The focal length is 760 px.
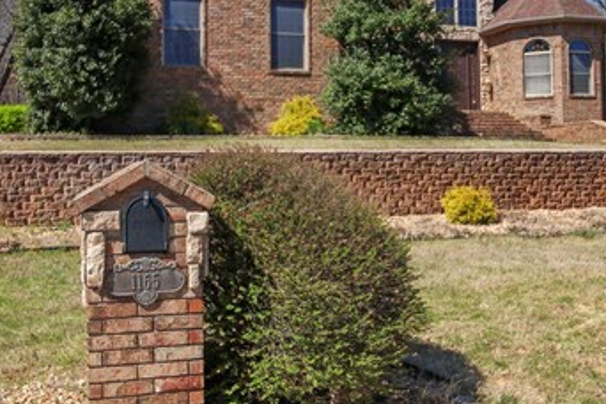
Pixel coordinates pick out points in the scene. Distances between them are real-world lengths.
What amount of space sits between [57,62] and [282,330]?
14869mm

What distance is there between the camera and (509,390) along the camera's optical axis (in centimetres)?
514

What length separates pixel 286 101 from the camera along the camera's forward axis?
20.5 metres

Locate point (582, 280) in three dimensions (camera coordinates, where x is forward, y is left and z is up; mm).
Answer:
(8451, -3152, -890)

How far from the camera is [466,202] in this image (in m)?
12.6

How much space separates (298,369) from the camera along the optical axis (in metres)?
4.13

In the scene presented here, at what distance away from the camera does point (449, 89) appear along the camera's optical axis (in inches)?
765

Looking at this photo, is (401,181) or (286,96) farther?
(286,96)

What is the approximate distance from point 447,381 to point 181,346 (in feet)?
6.84

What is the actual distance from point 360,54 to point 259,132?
3.43m

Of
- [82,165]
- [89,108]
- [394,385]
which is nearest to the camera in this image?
[394,385]

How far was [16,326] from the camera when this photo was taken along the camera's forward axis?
6725mm

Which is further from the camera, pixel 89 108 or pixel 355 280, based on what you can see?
pixel 89 108

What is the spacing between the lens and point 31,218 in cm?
1180

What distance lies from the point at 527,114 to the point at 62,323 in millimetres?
18469

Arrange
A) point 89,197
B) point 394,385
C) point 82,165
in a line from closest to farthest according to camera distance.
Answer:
point 89,197, point 394,385, point 82,165

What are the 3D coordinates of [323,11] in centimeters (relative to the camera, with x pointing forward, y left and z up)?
(2073, -57, 524)

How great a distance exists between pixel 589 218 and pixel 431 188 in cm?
278

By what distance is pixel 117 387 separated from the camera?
4.04 meters

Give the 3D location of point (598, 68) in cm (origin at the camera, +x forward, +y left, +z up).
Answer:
(2227, -886, 402)

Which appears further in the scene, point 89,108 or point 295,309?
point 89,108

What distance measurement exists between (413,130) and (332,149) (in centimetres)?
618

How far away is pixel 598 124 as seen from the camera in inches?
846
